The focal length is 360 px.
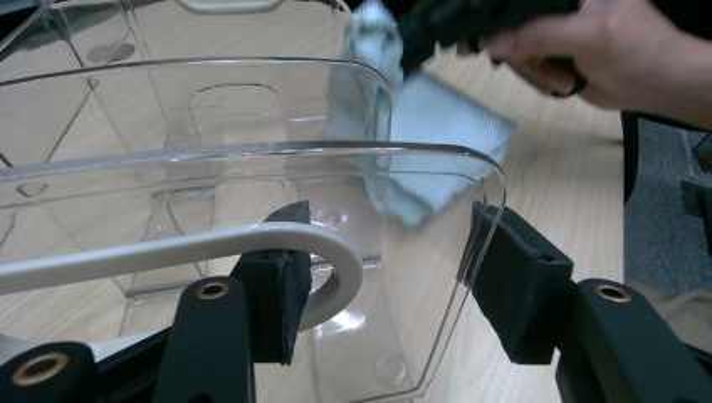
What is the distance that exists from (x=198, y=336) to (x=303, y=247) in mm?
29

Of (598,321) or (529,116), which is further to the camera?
(529,116)

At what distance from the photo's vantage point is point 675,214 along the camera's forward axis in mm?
1127

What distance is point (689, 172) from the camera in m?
1.265

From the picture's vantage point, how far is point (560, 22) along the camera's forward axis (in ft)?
0.627

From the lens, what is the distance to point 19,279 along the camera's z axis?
6.7 centimetres

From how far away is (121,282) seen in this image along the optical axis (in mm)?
208

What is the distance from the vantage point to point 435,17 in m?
0.193

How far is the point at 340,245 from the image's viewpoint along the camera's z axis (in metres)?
0.083

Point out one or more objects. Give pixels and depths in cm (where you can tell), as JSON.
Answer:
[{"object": "organizer", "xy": [209, 168], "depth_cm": 6.9}, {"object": "white cable", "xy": [170, 252]}, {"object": "cloth", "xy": [437, 141]}]

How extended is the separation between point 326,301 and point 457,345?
0.123 m

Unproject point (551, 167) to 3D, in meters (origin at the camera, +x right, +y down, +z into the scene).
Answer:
(0.157, -0.027, 0.289)

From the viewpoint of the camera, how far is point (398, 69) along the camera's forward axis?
0.203 meters

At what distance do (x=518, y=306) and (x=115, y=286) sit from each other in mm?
217

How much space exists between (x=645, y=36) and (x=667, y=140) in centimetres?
160.6

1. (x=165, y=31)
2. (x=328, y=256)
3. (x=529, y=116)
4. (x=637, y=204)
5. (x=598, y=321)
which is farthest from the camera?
(x=637, y=204)

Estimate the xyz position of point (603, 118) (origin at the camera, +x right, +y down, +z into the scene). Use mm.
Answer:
(234, -77, 339)

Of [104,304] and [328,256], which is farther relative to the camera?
[104,304]
